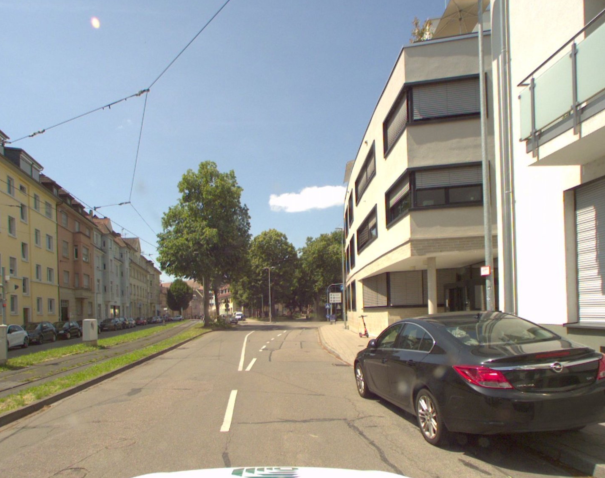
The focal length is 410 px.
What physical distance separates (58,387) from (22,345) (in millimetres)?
17279

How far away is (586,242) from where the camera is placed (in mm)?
7731

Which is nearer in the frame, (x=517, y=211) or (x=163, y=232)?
(x=517, y=211)

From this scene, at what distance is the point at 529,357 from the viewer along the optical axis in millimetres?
4085

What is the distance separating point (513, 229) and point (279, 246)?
231 ft

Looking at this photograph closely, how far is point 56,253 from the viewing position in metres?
39.1

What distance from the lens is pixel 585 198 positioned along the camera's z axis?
309 inches

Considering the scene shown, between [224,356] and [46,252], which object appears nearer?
[224,356]

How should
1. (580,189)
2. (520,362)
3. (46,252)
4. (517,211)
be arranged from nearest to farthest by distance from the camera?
(520,362), (580,189), (517,211), (46,252)

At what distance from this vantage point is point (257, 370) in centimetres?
1069

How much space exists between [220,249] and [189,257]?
11.6 ft

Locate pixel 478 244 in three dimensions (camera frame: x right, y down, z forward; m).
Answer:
(5.97, 0.30, 15.01)

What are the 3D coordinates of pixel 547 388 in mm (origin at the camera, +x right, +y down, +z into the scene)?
(2301, 1413, 3965)

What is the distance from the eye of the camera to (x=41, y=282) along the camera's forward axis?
1372 inches

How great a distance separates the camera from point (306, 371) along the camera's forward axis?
10554 mm

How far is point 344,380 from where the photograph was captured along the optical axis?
354 inches

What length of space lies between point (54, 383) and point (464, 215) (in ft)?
45.0

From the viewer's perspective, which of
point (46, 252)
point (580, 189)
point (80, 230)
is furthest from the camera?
point (80, 230)

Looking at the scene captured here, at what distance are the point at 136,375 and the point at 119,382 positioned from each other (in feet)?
3.95

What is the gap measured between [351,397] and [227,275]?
44.6 metres

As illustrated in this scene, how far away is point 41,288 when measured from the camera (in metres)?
34.9

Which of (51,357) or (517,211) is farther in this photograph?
(51,357)

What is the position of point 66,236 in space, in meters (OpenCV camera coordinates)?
(-25.61, -0.40, 42.40)
